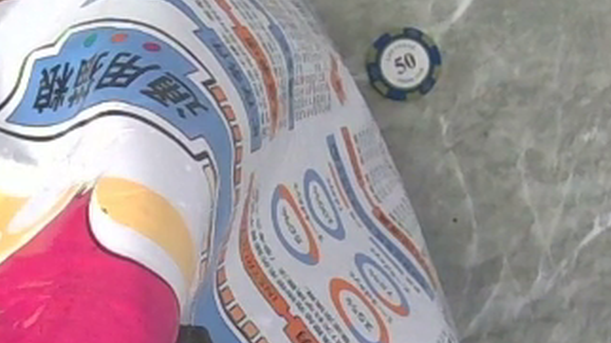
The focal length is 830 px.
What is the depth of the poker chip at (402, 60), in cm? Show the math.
Real size ~ 3.7 cm
Edges: (395, 30), (411, 96)
Apparent size = sqrt((411 - 395)**2 + (96 - 30)**2) = 68 px
Depth = focal length * real size / apparent size = 830 * 3.7 / 68 = 45.2 cm
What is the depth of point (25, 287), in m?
0.138
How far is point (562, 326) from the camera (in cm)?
45.6
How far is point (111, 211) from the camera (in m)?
0.142
